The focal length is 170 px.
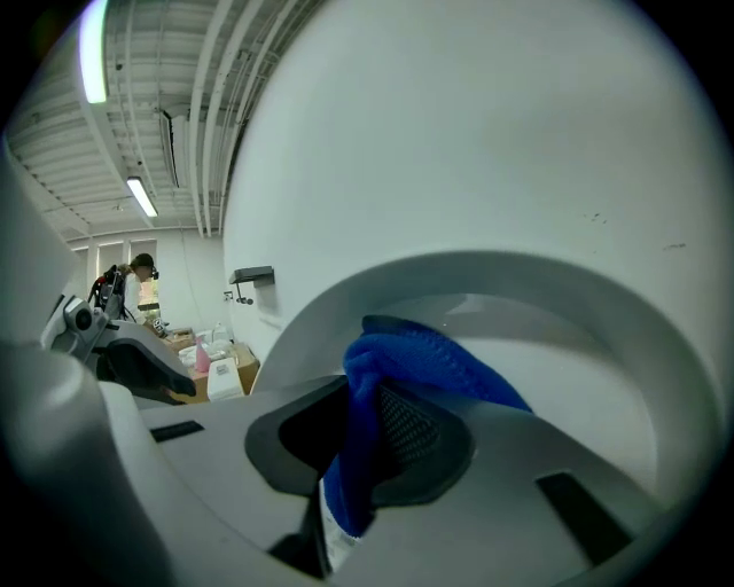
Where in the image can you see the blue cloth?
[440, 362]

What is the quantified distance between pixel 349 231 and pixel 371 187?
2.19 inches

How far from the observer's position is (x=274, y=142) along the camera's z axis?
0.397 meters

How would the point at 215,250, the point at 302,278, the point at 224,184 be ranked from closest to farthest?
the point at 302,278 < the point at 224,184 < the point at 215,250

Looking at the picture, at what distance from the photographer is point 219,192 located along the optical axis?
197.9 centimetres

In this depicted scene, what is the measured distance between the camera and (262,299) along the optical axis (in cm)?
56.0

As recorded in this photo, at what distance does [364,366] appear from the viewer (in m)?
0.097

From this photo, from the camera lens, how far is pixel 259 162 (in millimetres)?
518

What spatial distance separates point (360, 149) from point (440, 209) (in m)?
0.132

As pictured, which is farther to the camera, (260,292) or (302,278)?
(260,292)

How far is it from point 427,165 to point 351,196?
0.096 m

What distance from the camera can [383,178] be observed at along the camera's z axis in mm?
154

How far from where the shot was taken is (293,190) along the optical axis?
0.302 m

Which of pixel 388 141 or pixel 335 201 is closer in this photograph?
pixel 388 141

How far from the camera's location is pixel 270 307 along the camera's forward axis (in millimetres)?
484

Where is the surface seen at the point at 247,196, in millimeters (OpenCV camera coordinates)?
(-577, -480, 687)

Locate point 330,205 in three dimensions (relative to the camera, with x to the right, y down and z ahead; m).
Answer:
(-0.046, -0.121, 0.218)

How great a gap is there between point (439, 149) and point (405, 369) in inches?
6.60
